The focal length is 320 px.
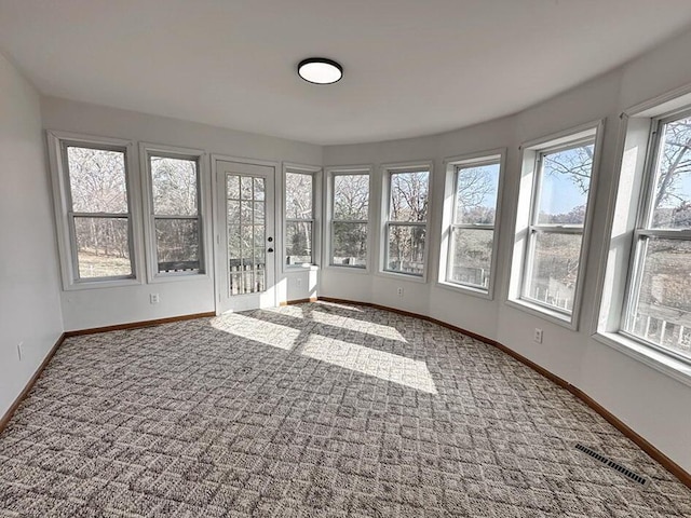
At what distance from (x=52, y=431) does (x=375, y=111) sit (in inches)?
140

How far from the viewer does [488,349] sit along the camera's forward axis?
3.38 m

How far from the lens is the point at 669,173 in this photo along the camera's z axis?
2010mm

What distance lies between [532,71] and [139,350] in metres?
4.15

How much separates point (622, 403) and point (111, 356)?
4.14 meters

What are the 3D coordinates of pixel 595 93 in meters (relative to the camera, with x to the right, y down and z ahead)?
(1.89, -1.25, 2.38)

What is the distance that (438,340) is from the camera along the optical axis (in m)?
3.60

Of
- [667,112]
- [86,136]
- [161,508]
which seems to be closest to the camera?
[161,508]

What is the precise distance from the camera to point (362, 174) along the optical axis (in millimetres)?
4715

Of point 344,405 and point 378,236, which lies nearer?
point 344,405

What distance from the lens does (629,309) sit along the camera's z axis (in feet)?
7.30

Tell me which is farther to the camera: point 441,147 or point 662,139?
point 441,147

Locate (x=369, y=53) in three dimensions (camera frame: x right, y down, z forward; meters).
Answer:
(0.16, -1.35, 2.08)

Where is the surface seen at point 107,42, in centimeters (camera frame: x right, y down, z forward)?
(-154, -140, 204)

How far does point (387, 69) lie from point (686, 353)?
103 inches

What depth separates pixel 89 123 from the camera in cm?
323

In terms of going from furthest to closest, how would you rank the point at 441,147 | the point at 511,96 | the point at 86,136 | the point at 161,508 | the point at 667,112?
the point at 441,147 → the point at 86,136 → the point at 511,96 → the point at 667,112 → the point at 161,508

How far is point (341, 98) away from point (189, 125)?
2040 millimetres

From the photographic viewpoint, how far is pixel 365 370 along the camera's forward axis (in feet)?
9.37

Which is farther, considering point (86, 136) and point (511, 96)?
point (86, 136)

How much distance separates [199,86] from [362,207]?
264cm

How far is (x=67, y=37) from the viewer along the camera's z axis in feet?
6.54

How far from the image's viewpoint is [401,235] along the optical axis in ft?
14.8
